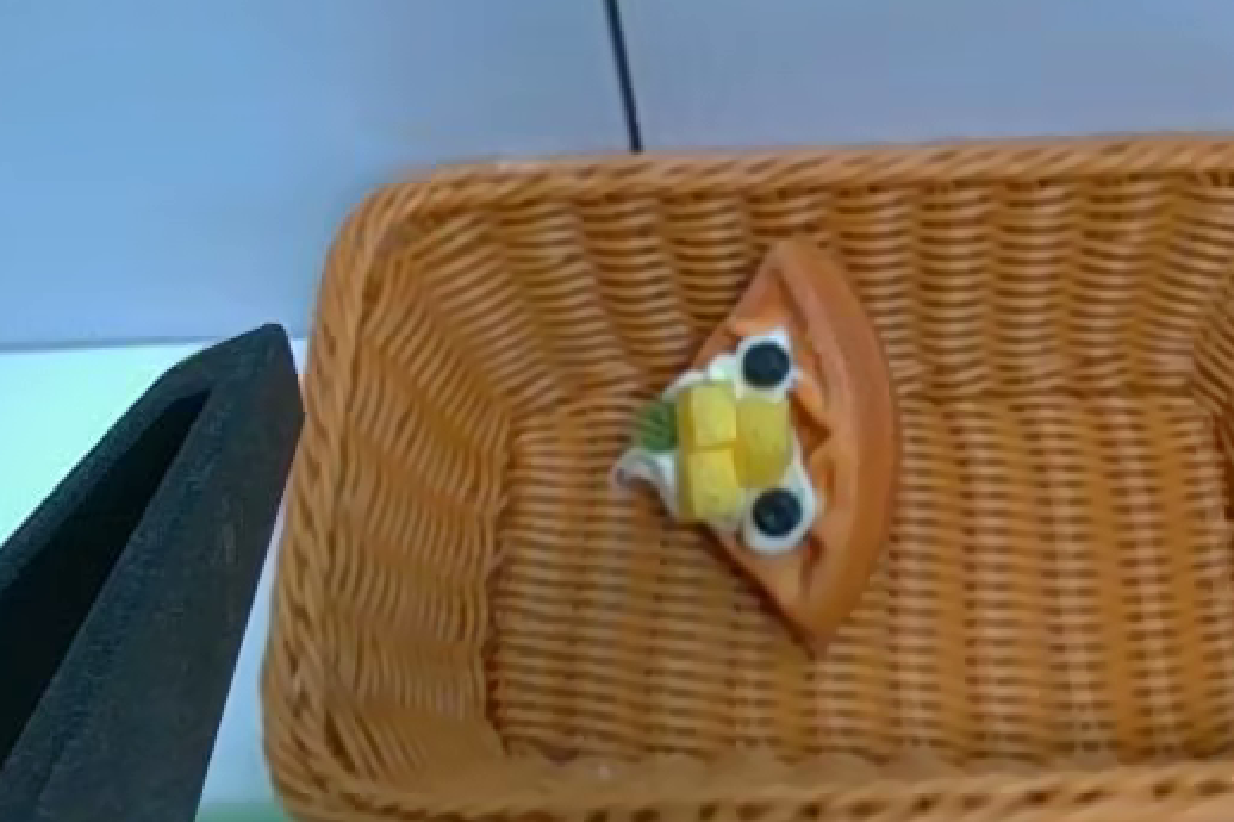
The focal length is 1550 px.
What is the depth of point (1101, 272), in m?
0.46
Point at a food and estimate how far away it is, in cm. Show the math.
Pixel: (763, 446)
Endpoints: (721, 544), (878, 347)
Size in pixels = √((878 - 721)² + (544 - 347)²) = 252 px
Physical size ≈ 7.0 cm
Depth = focal length × physical size / size in pixels = 1550 × 7.0 / 252 = 43.1 cm
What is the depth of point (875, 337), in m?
0.43
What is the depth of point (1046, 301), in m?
0.47
